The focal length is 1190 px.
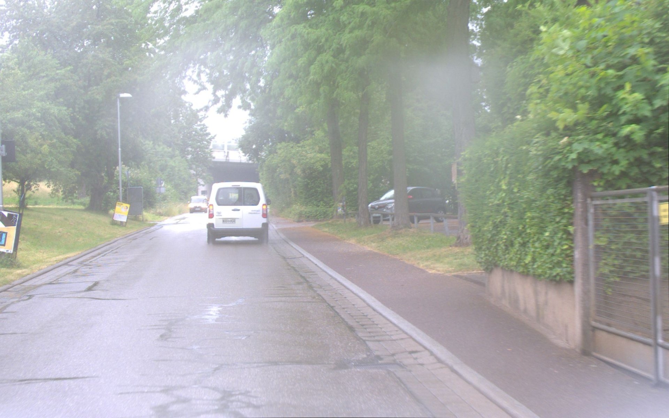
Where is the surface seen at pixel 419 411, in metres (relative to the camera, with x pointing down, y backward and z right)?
(1.45, -8.43, 0.61)

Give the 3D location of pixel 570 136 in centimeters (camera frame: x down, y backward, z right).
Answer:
(-60, -1059, 211)

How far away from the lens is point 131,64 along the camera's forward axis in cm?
6124

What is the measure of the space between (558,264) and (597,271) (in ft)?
2.22

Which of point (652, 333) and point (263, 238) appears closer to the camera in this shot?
point (652, 333)

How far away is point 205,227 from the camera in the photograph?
111ft

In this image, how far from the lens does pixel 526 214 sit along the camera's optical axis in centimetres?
1210

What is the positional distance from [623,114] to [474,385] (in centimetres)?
284

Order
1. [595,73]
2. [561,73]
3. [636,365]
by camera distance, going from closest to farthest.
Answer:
[636,365], [561,73], [595,73]

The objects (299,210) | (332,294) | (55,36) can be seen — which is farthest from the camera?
(299,210)

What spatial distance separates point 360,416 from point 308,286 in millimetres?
10715

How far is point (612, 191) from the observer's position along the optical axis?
33.7 ft

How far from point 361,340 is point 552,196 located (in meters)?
2.63

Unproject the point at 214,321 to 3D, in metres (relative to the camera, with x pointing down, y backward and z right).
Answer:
(1.33, -13.60, -1.34)

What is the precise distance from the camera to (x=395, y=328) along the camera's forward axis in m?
13.0

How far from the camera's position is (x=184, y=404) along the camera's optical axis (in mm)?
8635

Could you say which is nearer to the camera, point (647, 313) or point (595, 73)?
point (647, 313)

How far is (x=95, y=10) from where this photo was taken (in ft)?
204

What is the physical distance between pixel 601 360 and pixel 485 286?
6.47 m

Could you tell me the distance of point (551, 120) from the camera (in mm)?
10812

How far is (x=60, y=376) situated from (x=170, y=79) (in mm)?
42813

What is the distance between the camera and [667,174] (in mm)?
10308

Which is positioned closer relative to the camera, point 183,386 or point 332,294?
point 183,386
